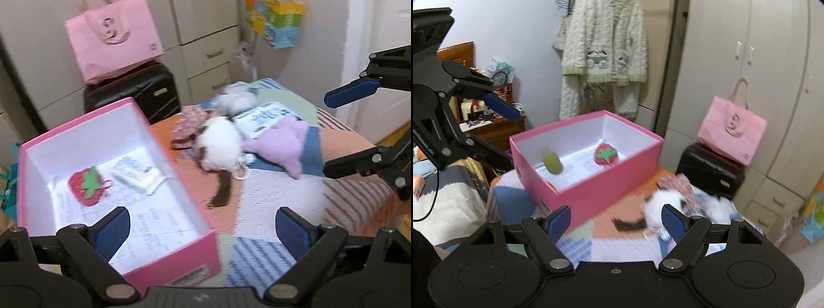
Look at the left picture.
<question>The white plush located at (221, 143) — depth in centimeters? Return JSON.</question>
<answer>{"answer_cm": 41.2}</answer>
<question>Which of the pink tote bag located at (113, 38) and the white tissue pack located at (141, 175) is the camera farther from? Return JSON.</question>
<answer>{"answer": "pink tote bag"}</answer>
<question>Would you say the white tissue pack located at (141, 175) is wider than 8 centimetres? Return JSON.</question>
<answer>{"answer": false}</answer>
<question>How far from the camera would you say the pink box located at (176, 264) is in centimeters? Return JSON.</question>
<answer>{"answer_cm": 25.1}</answer>
